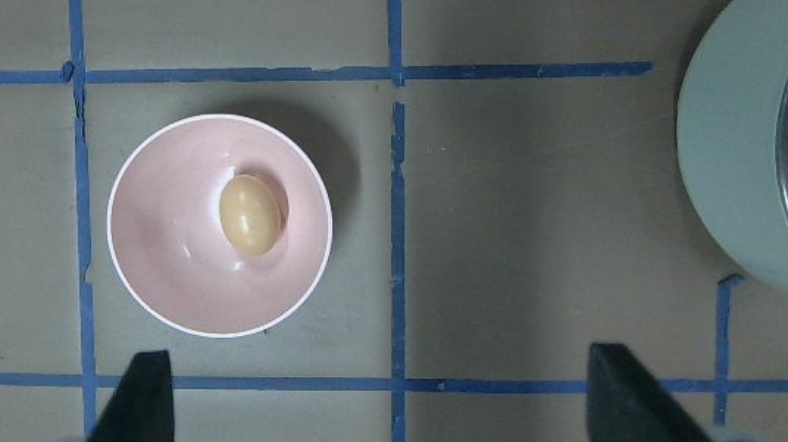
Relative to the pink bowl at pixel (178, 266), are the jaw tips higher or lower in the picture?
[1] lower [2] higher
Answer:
1
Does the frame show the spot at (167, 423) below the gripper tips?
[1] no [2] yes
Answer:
2
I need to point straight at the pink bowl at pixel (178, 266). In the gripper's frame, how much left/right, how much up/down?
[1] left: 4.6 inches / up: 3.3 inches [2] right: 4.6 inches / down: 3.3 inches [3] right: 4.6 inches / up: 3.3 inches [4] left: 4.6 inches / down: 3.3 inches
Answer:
4
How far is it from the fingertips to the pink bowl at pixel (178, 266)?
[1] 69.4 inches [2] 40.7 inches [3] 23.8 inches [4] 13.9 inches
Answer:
4
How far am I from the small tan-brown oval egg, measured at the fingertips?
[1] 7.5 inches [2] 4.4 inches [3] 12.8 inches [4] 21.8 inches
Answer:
3
